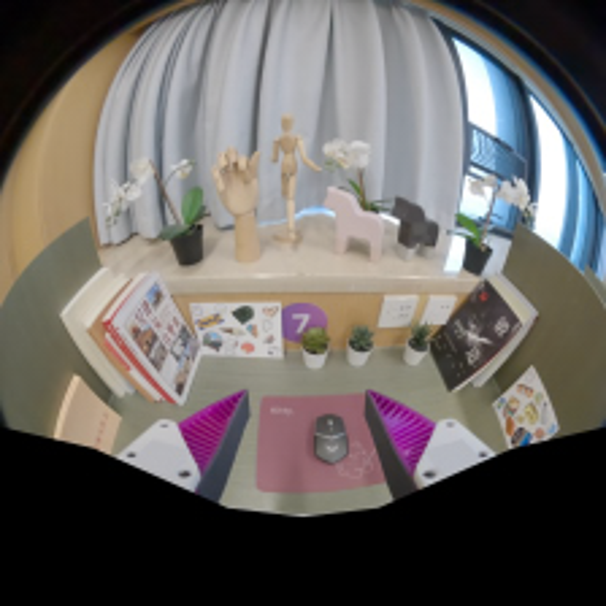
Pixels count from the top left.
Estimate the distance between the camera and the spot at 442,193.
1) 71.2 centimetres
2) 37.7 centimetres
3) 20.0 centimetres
1
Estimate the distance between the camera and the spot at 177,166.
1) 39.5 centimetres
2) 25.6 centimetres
1
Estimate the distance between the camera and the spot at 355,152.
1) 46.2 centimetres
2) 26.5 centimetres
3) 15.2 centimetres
1
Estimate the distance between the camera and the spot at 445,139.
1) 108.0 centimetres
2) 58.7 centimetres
2
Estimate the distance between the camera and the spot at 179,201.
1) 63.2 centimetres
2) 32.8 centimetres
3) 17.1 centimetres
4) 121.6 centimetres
1
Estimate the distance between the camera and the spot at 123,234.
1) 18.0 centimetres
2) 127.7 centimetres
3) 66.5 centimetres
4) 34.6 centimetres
3
